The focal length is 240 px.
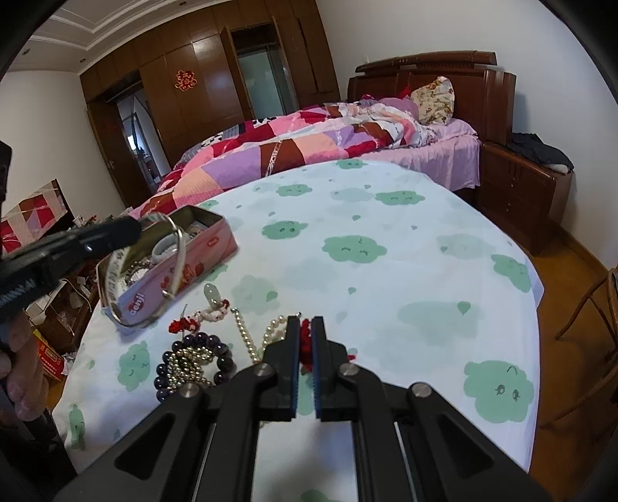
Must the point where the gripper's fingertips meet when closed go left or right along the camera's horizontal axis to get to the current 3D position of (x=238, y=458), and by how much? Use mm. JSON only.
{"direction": "left", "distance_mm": 16}

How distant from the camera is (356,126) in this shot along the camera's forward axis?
1026 millimetres

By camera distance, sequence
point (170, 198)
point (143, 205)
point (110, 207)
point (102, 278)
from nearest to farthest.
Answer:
point (102, 278) → point (170, 198) → point (143, 205) → point (110, 207)

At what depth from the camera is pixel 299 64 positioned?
2375 mm

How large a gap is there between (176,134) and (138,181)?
1197 millimetres

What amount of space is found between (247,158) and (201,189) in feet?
0.74

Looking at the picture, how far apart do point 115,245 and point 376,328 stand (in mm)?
189

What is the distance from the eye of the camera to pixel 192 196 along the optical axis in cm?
84.4

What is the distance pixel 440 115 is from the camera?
3.351 ft

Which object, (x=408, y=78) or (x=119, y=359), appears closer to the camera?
(x=119, y=359)

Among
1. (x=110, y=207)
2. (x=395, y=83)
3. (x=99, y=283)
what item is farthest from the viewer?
(x=110, y=207)

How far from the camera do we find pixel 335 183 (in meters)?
0.38

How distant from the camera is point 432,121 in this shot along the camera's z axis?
1061 millimetres

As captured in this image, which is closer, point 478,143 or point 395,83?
point 478,143

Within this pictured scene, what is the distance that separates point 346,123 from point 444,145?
0.53 m

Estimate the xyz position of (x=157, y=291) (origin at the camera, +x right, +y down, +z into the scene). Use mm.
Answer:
(-169, 32, 238)

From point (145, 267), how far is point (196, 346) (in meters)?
0.21

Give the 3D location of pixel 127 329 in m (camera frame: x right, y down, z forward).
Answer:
(-0.207, 0.078, 0.218)

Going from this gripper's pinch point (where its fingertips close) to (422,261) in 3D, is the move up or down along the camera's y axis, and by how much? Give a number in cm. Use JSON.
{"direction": "up", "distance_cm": 3.9}

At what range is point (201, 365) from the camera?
17.7cm

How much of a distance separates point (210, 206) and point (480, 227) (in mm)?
456

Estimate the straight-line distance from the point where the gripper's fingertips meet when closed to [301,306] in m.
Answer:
0.08

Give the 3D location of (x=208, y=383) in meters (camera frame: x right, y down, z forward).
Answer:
(-0.074, 0.095, 0.161)

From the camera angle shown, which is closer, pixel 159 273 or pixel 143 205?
pixel 159 273

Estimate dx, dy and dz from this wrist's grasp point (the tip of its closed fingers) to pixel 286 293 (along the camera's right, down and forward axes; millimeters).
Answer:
(-15, -8, 94)

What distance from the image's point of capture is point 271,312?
0.21 m

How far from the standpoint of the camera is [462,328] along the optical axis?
139 millimetres
